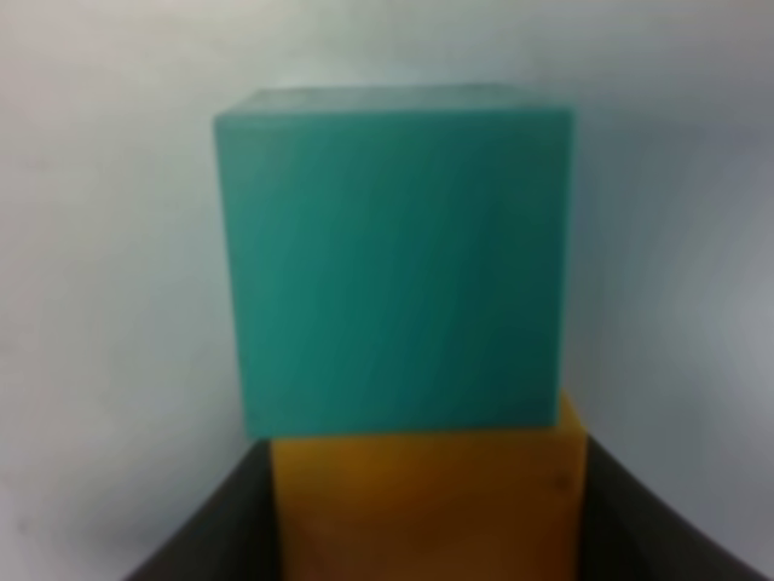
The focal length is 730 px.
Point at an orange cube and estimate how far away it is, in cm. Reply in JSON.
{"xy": [426, 510], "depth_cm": 10.1}
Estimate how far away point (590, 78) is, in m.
0.119
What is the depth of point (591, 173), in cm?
12.4
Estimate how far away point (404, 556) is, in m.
0.103
